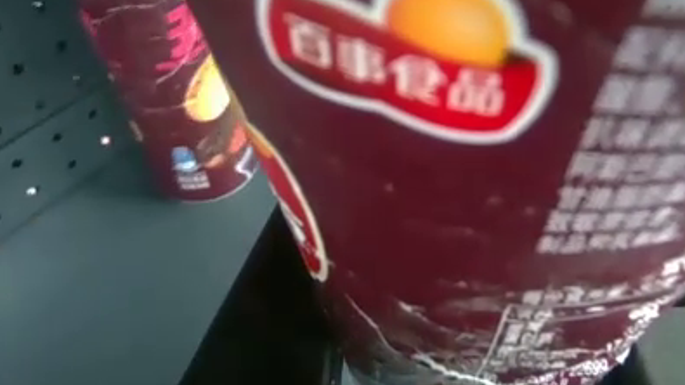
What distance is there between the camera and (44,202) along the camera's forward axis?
346 millimetres

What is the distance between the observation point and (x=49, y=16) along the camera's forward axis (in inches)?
11.78

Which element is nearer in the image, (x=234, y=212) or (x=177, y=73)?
(x=177, y=73)

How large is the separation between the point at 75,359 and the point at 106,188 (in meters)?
0.109

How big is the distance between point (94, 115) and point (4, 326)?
4.85 inches

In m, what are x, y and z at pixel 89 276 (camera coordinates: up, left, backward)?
(-0.044, 0.134, -0.321)

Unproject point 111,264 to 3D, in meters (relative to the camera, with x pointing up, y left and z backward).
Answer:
(-0.039, 0.124, -0.325)

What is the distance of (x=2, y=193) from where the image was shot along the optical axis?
1.068 feet

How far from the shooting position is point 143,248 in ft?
1.090

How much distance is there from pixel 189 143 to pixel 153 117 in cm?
2.4

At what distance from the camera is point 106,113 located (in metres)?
0.354

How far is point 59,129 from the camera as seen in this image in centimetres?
33.4

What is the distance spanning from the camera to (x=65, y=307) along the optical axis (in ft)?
1.011

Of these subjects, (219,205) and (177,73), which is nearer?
(177,73)

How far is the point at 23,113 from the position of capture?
0.314 meters

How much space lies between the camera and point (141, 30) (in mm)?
260

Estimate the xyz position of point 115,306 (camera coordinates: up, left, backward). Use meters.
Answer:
(-0.058, 0.115, -0.308)

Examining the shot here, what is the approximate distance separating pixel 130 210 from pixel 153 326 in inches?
3.17

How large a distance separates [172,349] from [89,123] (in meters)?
0.145

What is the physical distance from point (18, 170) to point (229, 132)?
11.6 cm
